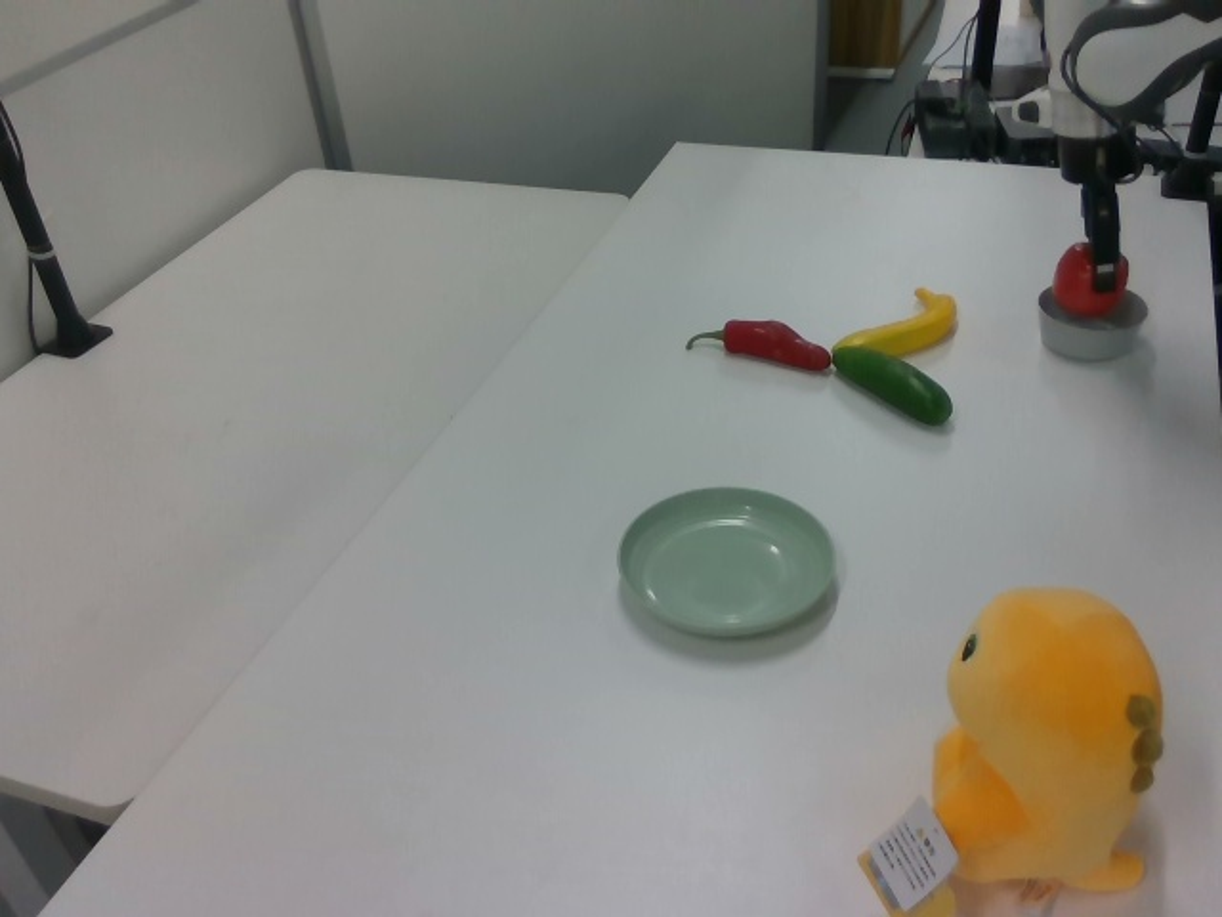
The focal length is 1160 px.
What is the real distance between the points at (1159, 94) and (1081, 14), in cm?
14.1
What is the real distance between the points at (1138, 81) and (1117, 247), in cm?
23.3
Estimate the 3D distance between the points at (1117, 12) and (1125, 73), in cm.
5.3
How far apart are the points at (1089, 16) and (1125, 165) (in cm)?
16.5
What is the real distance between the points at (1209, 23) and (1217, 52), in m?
0.025
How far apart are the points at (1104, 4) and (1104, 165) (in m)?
0.163
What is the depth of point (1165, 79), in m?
1.011
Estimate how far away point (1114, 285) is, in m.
1.259
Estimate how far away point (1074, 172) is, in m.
1.218
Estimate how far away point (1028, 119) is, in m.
1.243
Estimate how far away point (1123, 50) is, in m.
1.014
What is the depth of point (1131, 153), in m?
1.197
